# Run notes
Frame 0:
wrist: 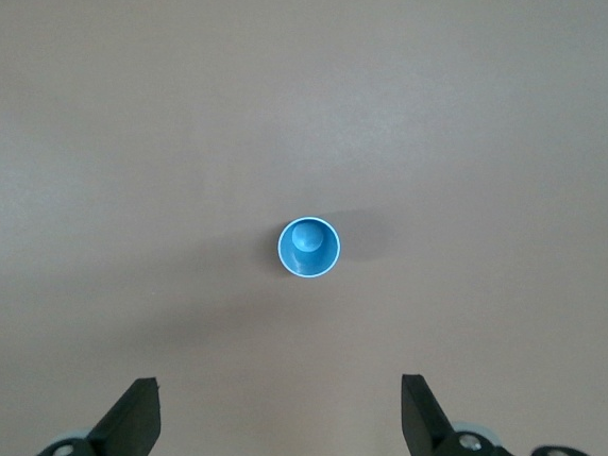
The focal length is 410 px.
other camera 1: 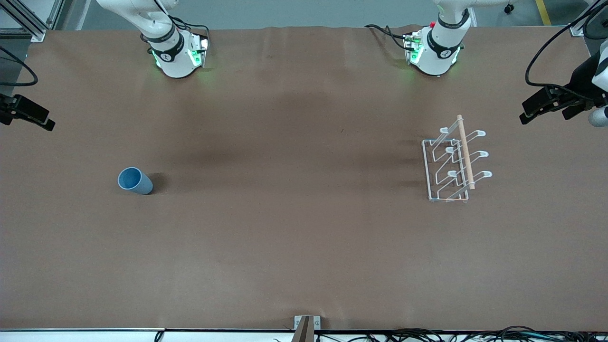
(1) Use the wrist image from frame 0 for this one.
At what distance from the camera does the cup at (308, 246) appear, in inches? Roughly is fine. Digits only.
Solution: 24
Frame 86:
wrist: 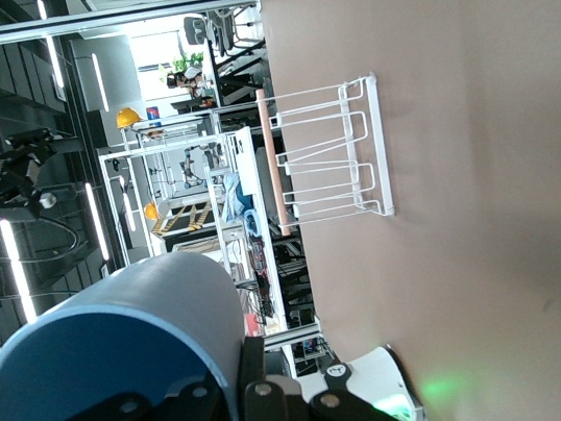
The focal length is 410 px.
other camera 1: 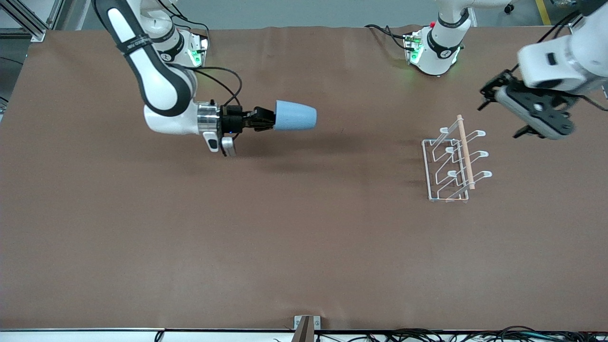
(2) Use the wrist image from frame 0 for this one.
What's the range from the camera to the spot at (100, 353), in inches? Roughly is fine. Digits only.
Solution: 26
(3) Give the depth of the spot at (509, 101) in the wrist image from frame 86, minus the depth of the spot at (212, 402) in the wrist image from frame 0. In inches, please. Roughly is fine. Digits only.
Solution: -11
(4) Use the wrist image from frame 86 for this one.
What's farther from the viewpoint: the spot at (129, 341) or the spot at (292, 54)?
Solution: spot at (292, 54)
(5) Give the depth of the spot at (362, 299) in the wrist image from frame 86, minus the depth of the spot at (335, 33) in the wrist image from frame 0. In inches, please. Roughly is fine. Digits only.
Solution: 14
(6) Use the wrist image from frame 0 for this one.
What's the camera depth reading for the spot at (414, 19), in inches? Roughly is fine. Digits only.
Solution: 23
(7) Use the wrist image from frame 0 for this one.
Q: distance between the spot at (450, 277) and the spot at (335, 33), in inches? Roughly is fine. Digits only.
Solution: 16
